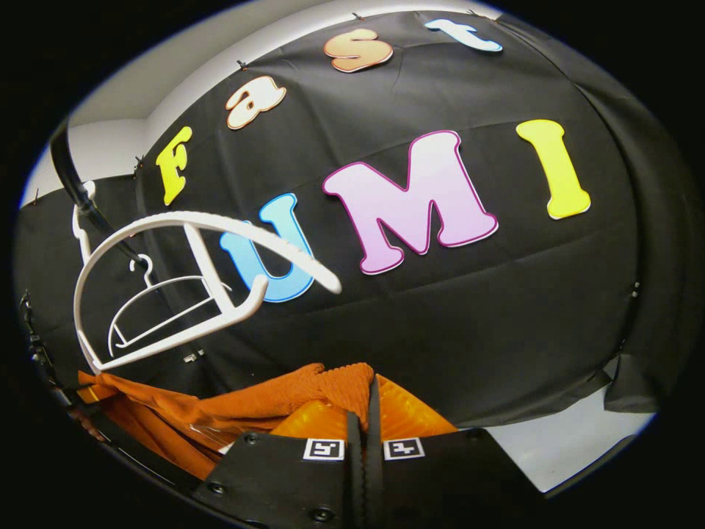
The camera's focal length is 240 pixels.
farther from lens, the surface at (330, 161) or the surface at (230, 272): The surface at (230, 272)
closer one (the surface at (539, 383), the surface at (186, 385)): The surface at (539, 383)
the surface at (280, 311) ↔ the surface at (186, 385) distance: 70.1 cm
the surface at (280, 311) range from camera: 66.8 cm
